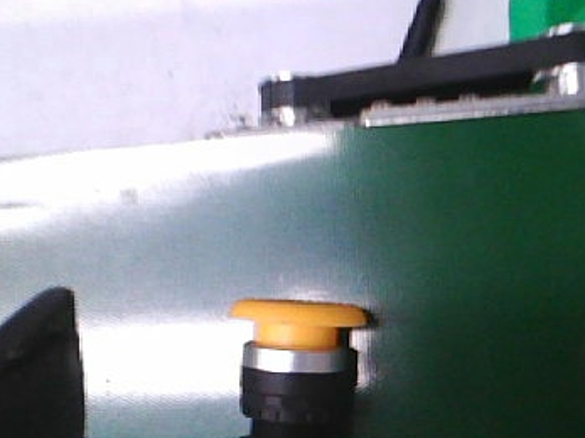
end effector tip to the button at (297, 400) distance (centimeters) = 11.3
